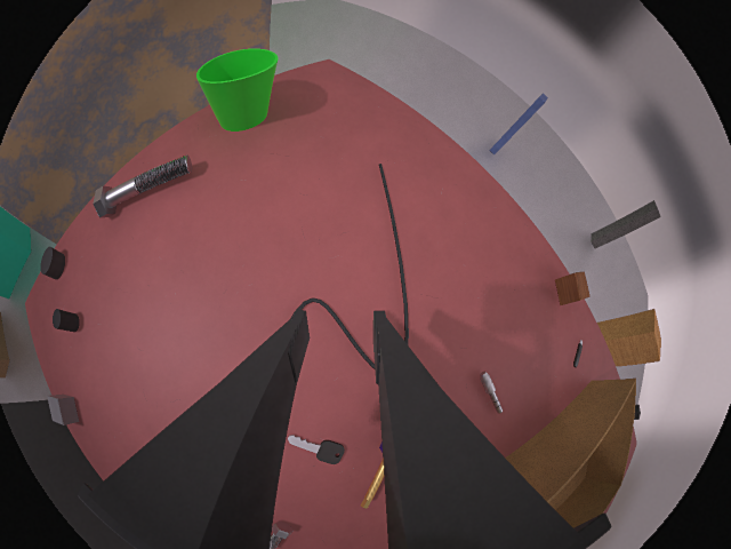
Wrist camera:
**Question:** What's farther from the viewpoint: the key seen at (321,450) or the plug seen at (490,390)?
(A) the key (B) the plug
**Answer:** (B) the plug

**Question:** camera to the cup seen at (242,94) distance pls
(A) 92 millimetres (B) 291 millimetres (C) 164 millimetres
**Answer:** (C) 164 millimetres

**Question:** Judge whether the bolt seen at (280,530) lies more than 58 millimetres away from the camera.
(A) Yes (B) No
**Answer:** (A) Yes

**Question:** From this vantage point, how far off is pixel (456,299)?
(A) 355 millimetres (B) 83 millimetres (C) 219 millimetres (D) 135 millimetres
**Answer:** (C) 219 millimetres

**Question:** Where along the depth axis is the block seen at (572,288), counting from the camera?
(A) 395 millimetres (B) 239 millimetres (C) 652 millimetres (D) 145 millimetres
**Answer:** (B) 239 millimetres

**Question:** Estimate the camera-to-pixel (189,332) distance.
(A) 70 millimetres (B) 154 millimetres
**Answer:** (B) 154 millimetres

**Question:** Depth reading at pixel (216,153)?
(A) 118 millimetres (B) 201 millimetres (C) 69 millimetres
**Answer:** (B) 201 millimetres

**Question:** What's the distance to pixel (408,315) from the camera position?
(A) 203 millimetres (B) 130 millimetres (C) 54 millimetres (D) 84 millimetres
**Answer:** (A) 203 millimetres

